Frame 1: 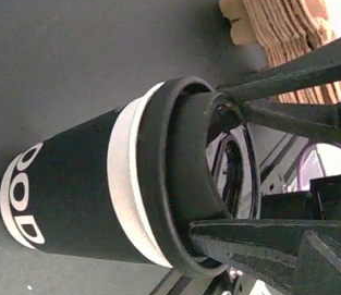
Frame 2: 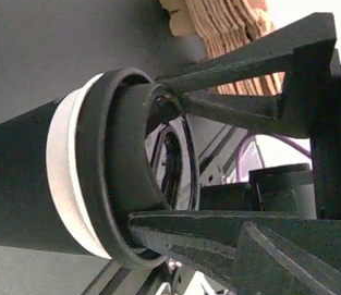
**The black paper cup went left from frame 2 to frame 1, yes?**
no

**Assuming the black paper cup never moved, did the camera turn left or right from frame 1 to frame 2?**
right

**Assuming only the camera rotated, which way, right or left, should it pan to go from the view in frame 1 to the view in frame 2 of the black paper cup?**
right

